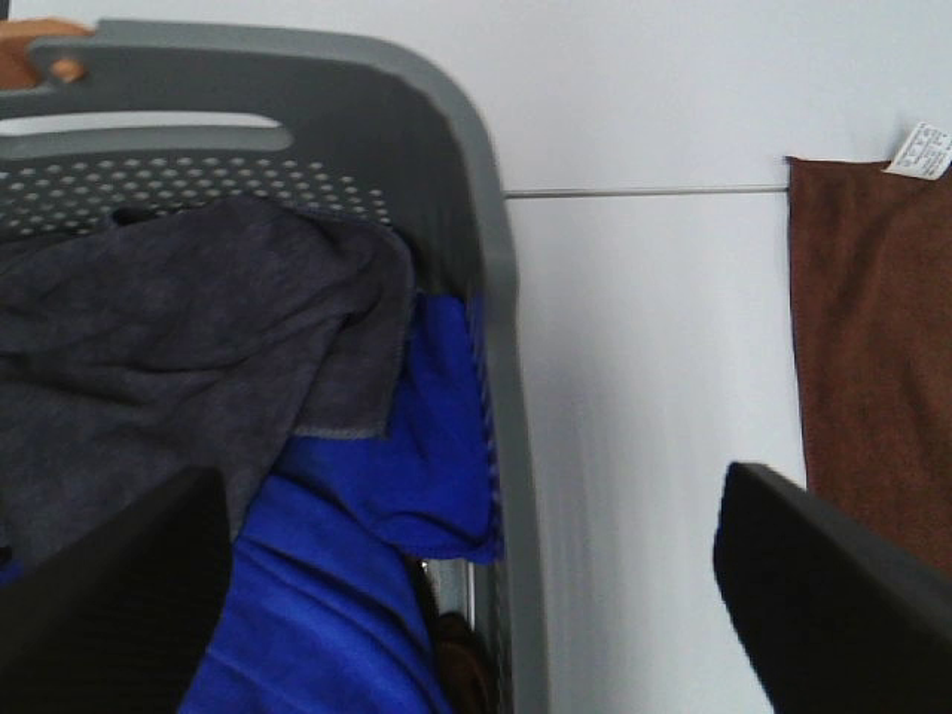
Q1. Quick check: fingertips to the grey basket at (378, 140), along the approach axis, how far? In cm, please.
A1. It's 20.0 cm.

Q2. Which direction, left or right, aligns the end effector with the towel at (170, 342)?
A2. Left.

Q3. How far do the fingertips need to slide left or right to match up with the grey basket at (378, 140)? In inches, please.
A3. My estimate is 1.4 in to the left.

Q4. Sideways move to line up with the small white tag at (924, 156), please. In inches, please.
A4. My estimate is 10.3 in to the right.

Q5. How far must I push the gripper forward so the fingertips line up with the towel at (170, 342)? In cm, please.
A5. Around 21.3 cm forward.

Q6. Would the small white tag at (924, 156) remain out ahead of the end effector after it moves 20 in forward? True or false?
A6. false

